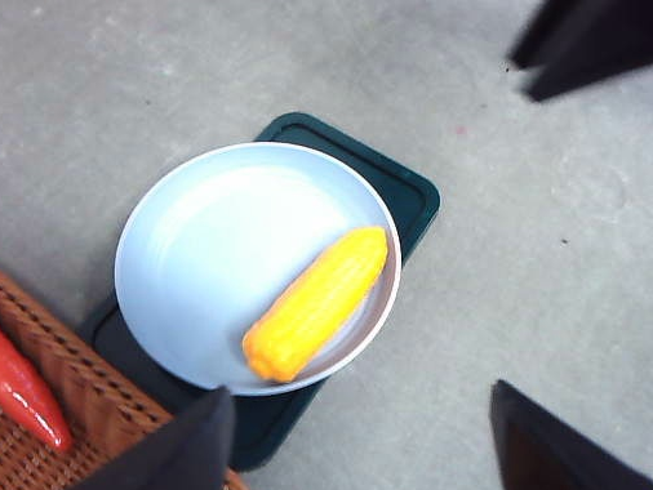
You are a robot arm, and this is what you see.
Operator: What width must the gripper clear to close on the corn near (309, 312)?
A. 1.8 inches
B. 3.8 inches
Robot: A.
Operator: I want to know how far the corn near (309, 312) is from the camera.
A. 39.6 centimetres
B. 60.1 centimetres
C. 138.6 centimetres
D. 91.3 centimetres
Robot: A.
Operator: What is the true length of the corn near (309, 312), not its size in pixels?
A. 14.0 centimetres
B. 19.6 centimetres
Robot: A.
